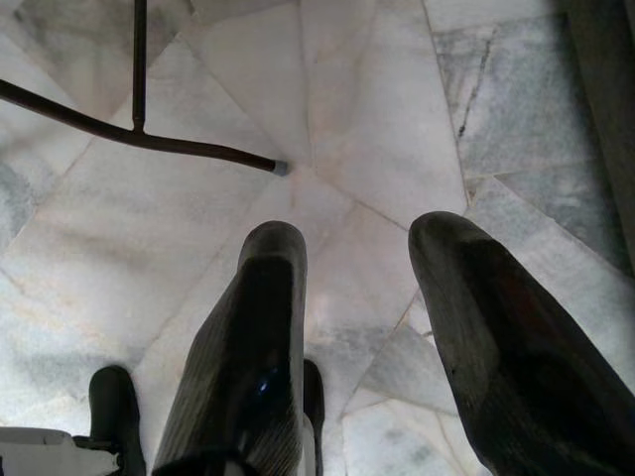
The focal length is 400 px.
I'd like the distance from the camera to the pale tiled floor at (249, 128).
725 millimetres
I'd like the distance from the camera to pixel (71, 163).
725 millimetres
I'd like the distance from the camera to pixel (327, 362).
654 millimetres
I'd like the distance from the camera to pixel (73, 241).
700 millimetres
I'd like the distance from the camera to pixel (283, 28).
760 millimetres
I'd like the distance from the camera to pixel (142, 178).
712 millimetres
